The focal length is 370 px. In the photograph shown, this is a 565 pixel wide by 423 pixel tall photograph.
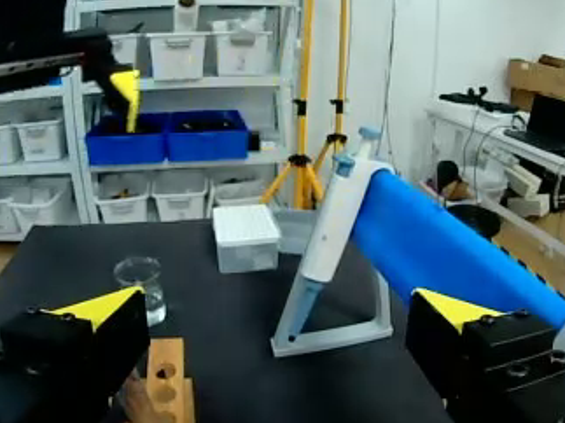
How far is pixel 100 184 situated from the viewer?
6.631ft

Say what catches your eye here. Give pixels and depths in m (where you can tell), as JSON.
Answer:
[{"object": "beaker", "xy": [154, 306]}, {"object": "pipette", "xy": [329, 214], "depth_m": 0.313}]

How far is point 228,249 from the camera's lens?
0.598m

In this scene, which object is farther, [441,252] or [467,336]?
[441,252]

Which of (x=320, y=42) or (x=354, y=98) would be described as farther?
(x=354, y=98)

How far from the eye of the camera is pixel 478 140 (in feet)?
8.982

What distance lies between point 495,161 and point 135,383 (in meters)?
3.106

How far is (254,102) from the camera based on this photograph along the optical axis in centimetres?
234.3

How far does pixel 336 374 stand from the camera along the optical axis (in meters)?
0.425

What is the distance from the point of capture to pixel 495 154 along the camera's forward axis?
2.700 meters

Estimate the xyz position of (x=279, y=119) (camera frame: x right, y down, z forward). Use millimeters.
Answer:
(-23, -590, 2327)

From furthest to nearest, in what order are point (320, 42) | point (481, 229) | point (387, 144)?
point (387, 144) > point (320, 42) > point (481, 229)

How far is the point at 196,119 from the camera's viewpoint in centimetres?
218.1

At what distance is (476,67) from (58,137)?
310.0 cm

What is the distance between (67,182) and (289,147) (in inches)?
54.80

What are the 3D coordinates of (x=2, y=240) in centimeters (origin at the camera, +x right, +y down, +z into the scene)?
(-171.7, 23.9, 179.9)

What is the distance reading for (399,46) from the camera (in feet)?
7.863

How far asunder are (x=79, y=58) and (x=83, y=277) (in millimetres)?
454
